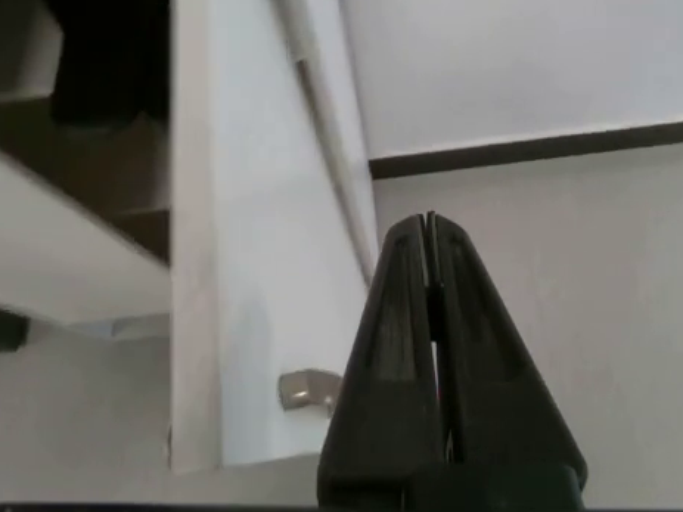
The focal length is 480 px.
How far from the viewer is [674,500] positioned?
0.695 metres

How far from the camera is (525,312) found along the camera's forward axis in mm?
846

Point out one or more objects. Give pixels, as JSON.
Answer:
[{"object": "open cabinet door", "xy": [230, 245]}, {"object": "small metal fitting", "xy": [303, 390]}, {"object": "shelf", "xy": [24, 214]}]

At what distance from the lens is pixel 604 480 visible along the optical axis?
0.714 metres

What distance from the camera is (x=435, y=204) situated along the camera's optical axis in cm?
97.5

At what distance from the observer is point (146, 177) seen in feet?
2.113

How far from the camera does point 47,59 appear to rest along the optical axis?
0.439 meters

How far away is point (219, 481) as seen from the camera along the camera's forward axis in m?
0.866

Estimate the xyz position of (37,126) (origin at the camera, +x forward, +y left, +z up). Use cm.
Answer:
(46.1, 27.1, 11.7)

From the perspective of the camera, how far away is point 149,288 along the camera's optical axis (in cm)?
74.3
